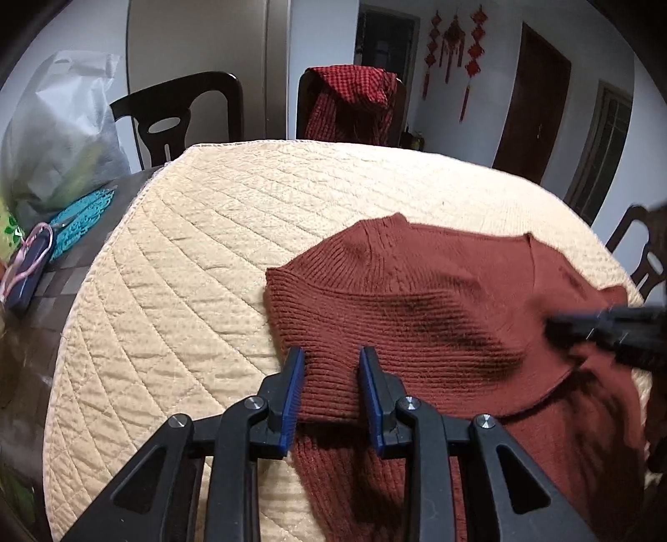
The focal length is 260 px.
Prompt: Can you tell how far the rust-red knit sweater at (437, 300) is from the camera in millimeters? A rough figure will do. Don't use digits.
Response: One hundred forty-four millimetres

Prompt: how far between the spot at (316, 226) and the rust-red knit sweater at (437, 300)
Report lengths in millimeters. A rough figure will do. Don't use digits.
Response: One hundred thirty-two millimetres

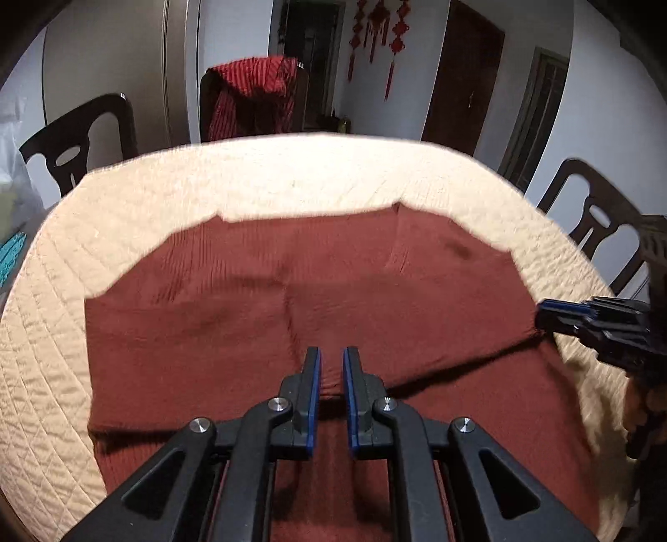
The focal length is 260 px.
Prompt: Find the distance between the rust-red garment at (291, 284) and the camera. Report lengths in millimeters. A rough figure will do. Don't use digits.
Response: One hundred seventy-three millimetres

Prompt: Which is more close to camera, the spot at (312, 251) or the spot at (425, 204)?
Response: The spot at (312, 251)

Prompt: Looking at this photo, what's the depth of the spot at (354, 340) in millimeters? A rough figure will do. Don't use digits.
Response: One hundred forty-three millimetres

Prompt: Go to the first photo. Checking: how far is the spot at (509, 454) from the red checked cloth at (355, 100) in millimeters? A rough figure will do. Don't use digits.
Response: Nine hundred ten millimetres

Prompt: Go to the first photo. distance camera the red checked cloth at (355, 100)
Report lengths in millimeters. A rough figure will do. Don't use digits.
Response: Six hundred seventy-six millimetres

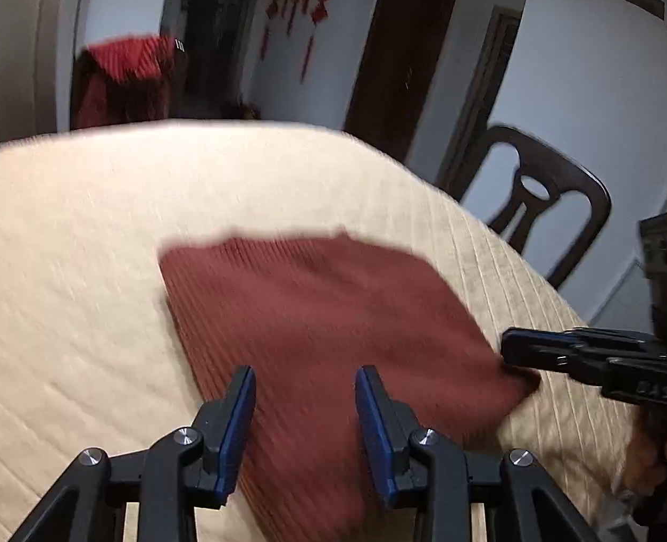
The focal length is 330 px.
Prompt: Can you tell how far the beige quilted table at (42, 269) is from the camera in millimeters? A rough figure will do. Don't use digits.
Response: One hundred eighty-six millimetres

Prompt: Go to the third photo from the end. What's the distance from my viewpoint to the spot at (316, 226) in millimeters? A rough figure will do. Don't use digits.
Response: Two hundred thirty millimetres

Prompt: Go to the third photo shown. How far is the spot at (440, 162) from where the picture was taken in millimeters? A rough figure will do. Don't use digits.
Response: Two thousand eight hundred twenty-seven millimetres

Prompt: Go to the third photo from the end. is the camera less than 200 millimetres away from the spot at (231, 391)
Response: Yep

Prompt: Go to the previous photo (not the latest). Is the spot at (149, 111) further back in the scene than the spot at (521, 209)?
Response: Yep

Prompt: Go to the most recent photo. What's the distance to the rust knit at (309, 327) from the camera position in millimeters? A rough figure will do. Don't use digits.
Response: One hundred sixty-seven millimetres

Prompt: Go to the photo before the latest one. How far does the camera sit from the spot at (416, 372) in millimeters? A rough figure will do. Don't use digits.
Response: One hundred thirty-one millimetres

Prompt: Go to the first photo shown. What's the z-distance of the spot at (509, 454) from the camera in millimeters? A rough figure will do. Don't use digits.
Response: Forty-nine millimetres

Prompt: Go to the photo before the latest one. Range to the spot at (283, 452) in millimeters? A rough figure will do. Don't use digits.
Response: Sixty-four millimetres

